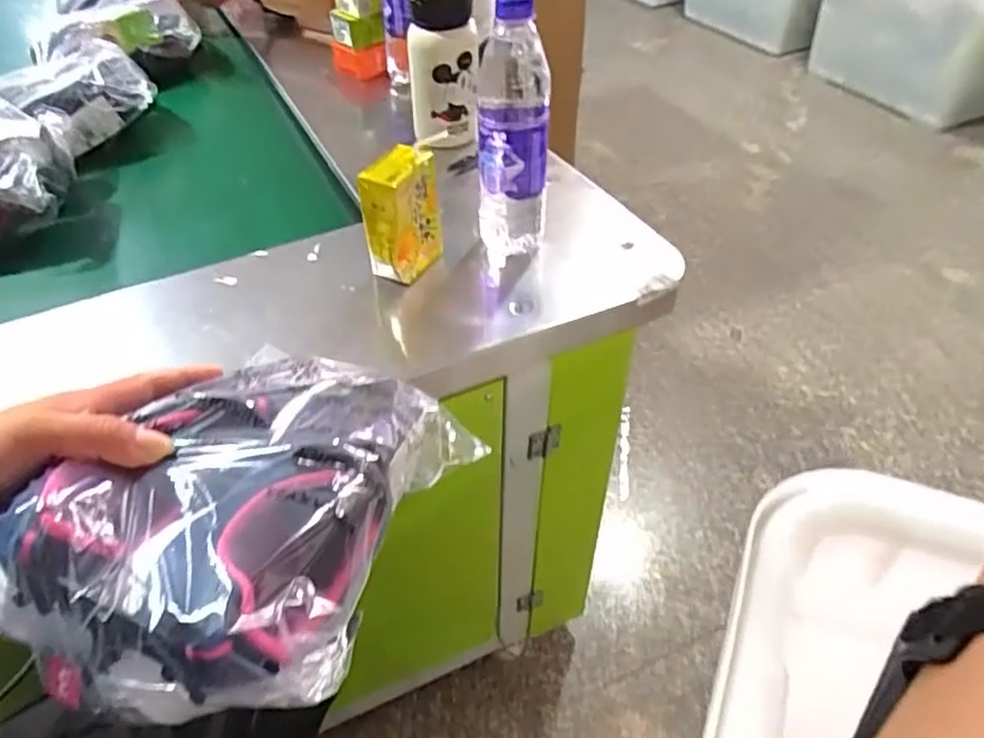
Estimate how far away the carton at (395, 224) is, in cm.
64.1
